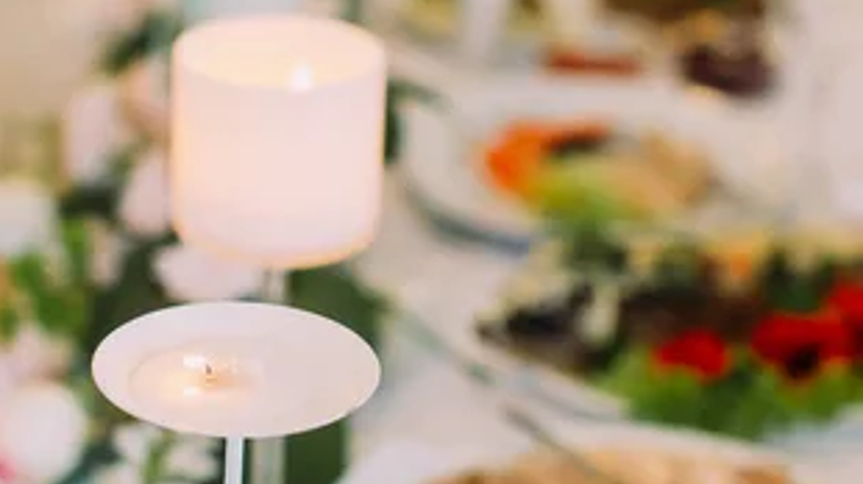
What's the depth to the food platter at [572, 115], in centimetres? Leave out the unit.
182.6
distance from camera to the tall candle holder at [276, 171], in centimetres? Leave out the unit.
113.8
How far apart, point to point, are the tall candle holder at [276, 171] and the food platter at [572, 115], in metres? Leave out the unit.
0.706
